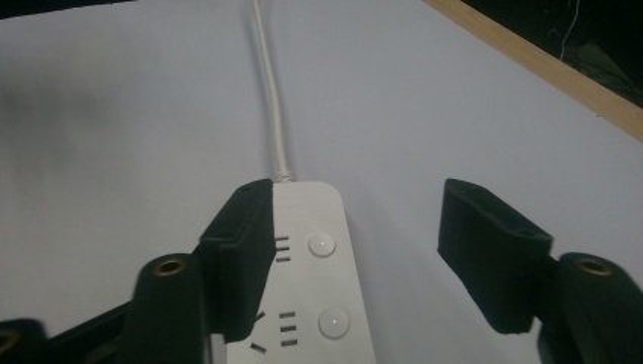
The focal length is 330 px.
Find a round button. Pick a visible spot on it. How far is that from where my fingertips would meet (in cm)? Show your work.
Where the fingertips would meet: at (346, 207), depth: about 11.2 cm
Round button: at (334, 317), depth: about 16.0 cm
Forward = object depth - fingertip depth = 16.0 - 11.2 = 4.8 cm
Right of the fingertips: about -0.2 cm
Down from the fingertips: about 5.8 cm
Total distance = sqrt(forward^2 + right^2 + down^2) = sqrt(4.8^2 + (-0.2)^2 + 5.8^2) = 7.5 cm
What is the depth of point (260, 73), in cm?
33.2
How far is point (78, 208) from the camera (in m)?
0.22
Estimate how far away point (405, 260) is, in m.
0.22
